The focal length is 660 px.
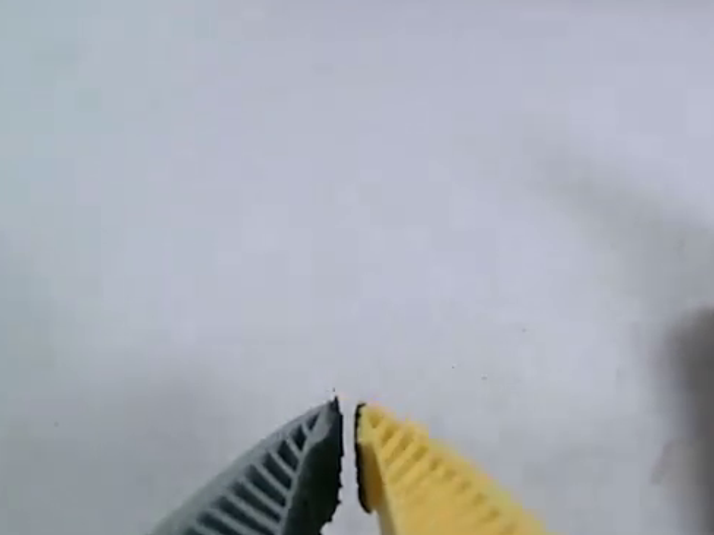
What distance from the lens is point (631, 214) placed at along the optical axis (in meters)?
0.237

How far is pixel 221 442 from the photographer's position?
0.663 feet

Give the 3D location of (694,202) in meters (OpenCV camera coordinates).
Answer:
(0.123, -0.024, 0.238)

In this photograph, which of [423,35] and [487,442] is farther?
[423,35]

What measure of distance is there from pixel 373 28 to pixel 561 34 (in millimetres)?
81

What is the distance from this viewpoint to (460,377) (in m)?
0.208

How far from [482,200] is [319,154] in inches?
2.58

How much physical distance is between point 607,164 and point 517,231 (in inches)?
1.87

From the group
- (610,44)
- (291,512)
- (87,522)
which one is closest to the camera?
(291,512)

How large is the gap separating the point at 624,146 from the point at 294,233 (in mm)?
130

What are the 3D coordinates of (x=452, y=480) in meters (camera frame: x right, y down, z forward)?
(0.016, 0.035, 0.105)

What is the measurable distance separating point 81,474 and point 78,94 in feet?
0.529

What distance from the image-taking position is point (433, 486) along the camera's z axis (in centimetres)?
10.5

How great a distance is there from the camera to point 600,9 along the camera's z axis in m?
0.293

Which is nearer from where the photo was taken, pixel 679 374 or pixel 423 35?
pixel 679 374

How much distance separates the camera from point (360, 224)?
24.1 centimetres

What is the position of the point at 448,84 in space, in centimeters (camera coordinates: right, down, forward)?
(3.8, -7.6, 27.5)

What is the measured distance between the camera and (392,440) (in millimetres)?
119

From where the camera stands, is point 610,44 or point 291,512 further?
point 610,44

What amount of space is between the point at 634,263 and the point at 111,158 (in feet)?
0.654

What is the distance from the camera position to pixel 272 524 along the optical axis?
9.3 centimetres

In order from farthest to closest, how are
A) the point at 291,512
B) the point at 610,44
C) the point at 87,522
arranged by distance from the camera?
the point at 610,44 → the point at 87,522 → the point at 291,512

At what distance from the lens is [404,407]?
0.204 metres
